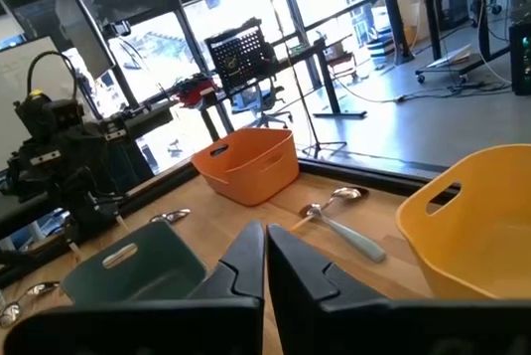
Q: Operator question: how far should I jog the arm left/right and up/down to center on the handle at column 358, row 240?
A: 12.1 centimetres to the right, 13.4 centimetres down
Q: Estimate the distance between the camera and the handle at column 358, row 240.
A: ~35.9 centimetres
